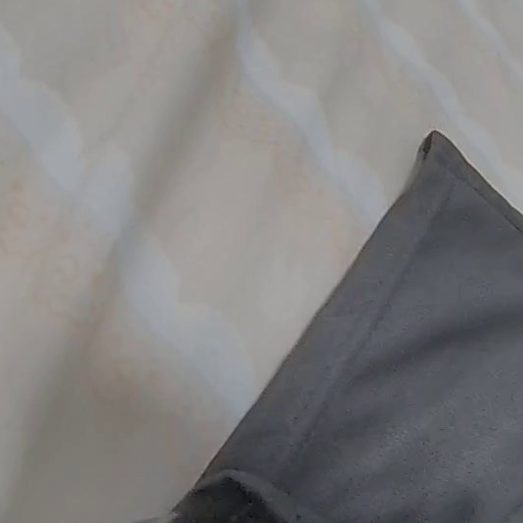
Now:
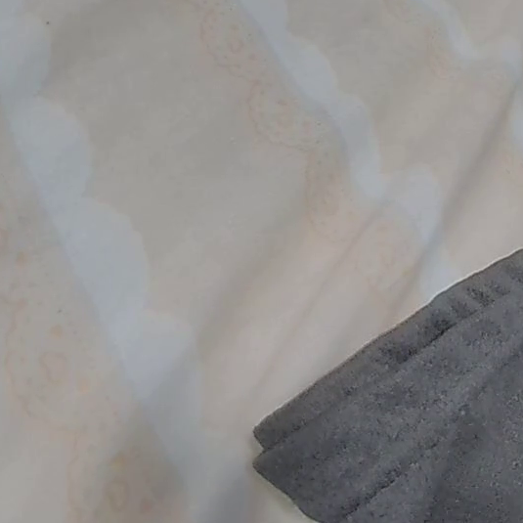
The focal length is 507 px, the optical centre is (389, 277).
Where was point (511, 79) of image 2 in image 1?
[137, 191]
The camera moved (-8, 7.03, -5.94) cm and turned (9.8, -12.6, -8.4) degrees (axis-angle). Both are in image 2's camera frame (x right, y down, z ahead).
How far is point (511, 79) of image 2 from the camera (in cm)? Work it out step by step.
Match in image 1: (137, 191)
Lens distortion: too large to triangulate
Depth by eye: about 18.8 cm
